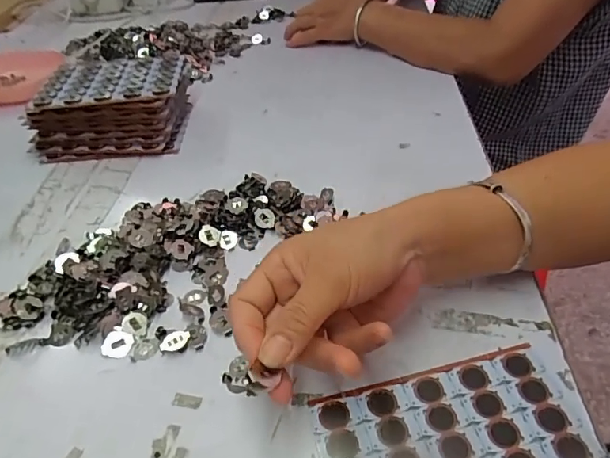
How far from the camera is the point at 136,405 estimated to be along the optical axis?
306mm

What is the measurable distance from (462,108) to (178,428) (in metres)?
0.467

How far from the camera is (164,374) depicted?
32.0 cm

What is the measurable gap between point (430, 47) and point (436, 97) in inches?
3.64

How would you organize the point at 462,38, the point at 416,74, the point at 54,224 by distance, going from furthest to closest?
1. the point at 416,74
2. the point at 462,38
3. the point at 54,224

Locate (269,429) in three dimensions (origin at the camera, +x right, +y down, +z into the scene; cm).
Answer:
(-2.0, 11.8, 28.5)

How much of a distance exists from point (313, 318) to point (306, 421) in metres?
0.073

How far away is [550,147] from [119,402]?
0.785 m

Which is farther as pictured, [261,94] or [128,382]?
[261,94]

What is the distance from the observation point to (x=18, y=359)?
13.42 inches

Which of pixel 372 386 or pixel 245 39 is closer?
pixel 372 386

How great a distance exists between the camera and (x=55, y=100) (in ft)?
1.671

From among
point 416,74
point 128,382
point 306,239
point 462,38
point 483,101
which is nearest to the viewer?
point 306,239

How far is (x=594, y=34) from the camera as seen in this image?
2.155 ft

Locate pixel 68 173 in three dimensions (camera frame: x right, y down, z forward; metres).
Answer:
(-0.248, -0.059, 0.516)

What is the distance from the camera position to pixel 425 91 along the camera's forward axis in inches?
24.30

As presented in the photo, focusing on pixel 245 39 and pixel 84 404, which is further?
pixel 245 39

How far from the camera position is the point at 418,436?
0.272 meters

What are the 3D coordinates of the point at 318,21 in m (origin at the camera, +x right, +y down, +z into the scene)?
(0.023, -0.324, 0.738)

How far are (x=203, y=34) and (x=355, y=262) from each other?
0.702 meters

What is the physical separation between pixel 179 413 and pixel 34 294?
163mm

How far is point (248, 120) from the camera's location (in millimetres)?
592

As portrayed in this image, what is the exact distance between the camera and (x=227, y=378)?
31.3 centimetres
